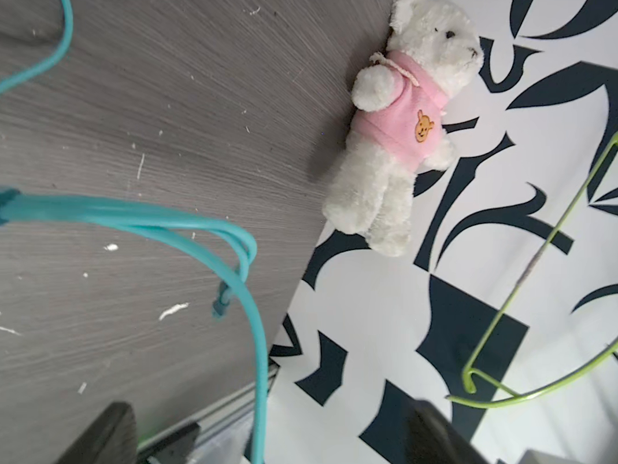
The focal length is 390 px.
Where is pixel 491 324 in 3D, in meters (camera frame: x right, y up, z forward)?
(0.246, -0.116, 0.579)

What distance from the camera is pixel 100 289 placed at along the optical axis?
264 mm

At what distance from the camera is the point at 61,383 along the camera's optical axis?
27.0 cm

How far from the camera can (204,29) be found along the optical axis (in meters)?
0.244

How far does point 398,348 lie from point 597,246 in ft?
0.934

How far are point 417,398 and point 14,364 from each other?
1.750 ft

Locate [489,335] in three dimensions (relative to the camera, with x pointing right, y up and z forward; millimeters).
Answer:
(245, -131, 582)

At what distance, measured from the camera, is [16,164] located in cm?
17.7

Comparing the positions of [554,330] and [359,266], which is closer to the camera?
[554,330]

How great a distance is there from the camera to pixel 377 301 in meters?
0.642

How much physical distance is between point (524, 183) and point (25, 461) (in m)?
0.629

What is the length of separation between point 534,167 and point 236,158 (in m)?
0.441

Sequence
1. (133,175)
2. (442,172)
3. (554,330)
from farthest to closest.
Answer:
(442,172) → (554,330) → (133,175)

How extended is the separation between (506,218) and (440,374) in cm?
22.8

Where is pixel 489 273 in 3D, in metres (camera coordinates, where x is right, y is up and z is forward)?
(0.249, -0.052, 0.586)

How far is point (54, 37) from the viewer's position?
0.547ft

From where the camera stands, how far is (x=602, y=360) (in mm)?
507

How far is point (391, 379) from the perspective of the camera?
62.7cm

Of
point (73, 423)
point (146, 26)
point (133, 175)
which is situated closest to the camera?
point (146, 26)

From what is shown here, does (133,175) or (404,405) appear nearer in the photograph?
(133,175)

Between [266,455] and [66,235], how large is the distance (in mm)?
601

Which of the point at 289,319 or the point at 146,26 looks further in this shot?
the point at 289,319

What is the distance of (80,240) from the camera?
230 millimetres
